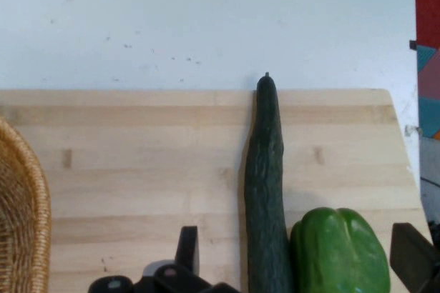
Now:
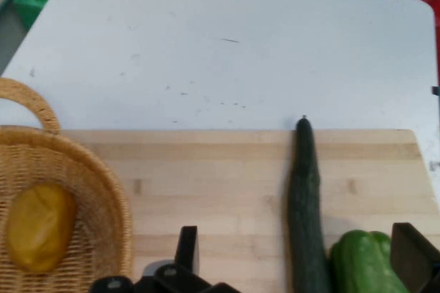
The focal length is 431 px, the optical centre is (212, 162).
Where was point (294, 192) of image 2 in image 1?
[252, 164]
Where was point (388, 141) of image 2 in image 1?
[360, 103]
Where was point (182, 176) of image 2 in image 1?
[122, 145]
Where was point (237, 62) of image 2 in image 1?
[191, 10]
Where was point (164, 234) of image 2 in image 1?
[99, 216]
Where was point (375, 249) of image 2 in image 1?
[343, 230]
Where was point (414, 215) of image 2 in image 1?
[386, 187]
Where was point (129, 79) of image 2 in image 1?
[60, 29]
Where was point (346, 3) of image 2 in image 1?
out of view
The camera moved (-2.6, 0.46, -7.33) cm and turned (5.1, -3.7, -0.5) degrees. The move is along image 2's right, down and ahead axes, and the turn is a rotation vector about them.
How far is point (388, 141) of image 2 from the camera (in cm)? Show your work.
Match in image 1: (360, 103)
Lens distortion: small
Without the rotation = (360, 103) rotated by (-5.1, 3.7, 0.5) degrees = (391, 142)
Disparity in x = 391 − 388 = 3 px, too small to triangulate
Estimated depth ≈ 53.4 cm
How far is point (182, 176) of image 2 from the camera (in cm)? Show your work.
Match in image 1: (122, 145)
Lens distortion: small
Without the rotation = (122, 145) rotated by (-5.1, 3.7, 0.5) degrees = (151, 183)
Disparity in x = 151 − 182 = -31 px
Pixels from centre = 151 − 212 = -61 px
Depth = (focal length × move right − pixels from centre × move ahead) ÷ disparity = (431 × (-2.6) − (-61) × (-7.33)) ÷ (-31) = (-1120.6 − 447.13) ÷ (-31) = -1567.73 ÷ (-31) = 50.6 cm
